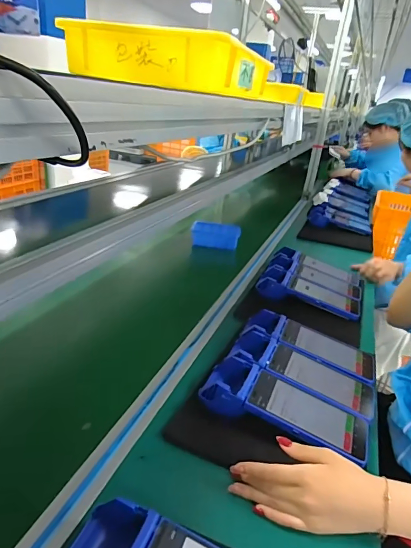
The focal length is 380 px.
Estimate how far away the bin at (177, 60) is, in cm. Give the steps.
Endpoints: (64, 42), (273, 69)
True span ≈ 38.4 cm
Span in pixels = √((273 - 64)² + (69 - 42)²) = 211 px
Distance = focal length × true span / span in pixels = 380 × 38.4 / 211 = 69.2 cm
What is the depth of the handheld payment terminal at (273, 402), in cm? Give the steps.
Endpoints: (209, 375), (366, 453)
True span ≈ 24.4 cm
Span in pixels = √((366 - 209)² + (453 - 375)²) = 175 px
Distance = focal length × true span / span in pixels = 380 × 24.4 / 175 = 53.0 cm
